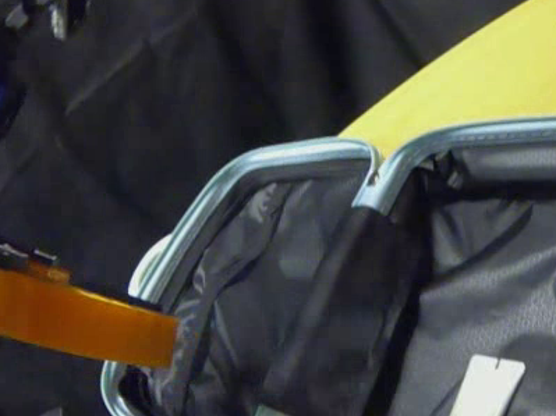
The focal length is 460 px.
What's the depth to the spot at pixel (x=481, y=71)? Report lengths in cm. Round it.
49 cm.
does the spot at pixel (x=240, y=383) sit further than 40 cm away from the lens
No.
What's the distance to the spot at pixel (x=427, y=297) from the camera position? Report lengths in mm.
293 mm.
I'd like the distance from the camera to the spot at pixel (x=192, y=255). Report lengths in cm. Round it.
45 cm.
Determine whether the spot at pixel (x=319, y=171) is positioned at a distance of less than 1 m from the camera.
Yes.
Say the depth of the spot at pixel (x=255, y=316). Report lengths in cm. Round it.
36 cm.
